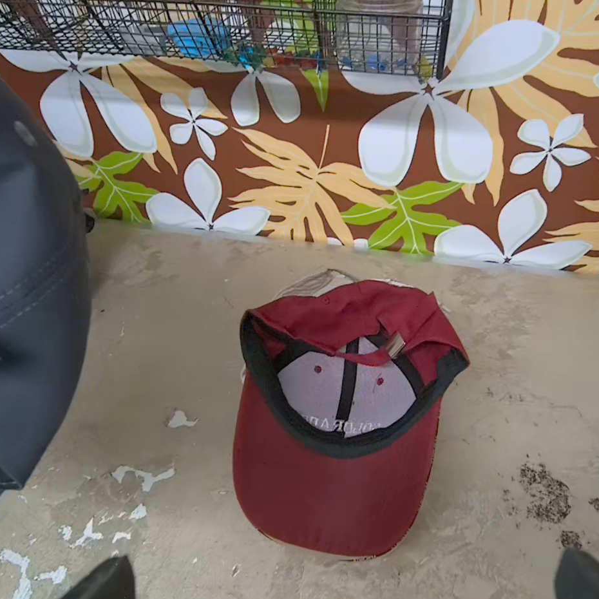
The true width of the red cap at (356, 357) is one hundred sixty-eight millimetres.
